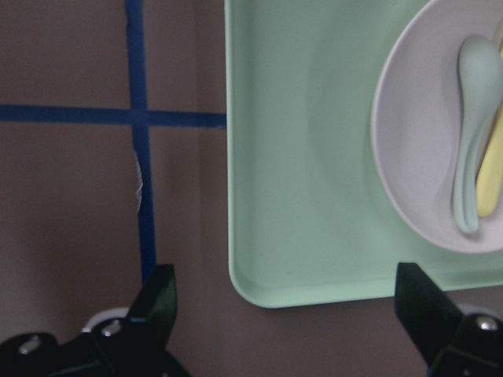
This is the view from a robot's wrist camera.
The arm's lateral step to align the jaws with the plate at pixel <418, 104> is 0.099 m right.
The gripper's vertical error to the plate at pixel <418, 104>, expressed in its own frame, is 0.075 m up.
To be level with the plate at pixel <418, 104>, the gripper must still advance 0.120 m.
